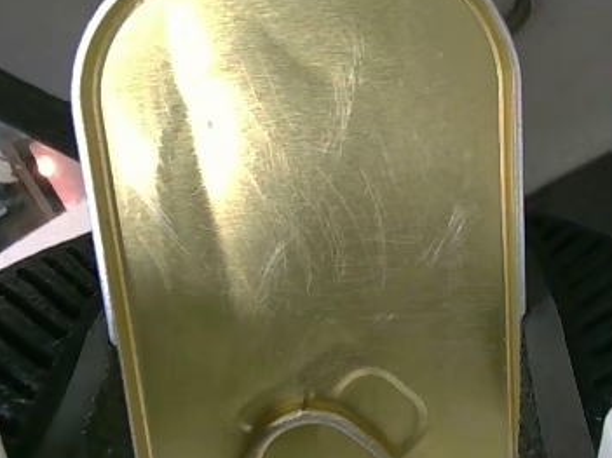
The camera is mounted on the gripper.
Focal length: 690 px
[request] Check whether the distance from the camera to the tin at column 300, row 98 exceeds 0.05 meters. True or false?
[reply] True.
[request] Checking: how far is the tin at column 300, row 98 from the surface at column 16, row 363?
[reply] Approximately 0.045 meters.
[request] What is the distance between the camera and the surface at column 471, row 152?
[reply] Approximately 0.085 meters.
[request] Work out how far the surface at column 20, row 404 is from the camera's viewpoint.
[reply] Approximately 0.079 meters.
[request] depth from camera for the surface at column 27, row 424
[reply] Approximately 0.077 meters.
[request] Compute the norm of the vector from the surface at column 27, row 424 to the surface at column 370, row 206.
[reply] Approximately 0.045 meters.
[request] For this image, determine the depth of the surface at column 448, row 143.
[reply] Approximately 0.085 meters.
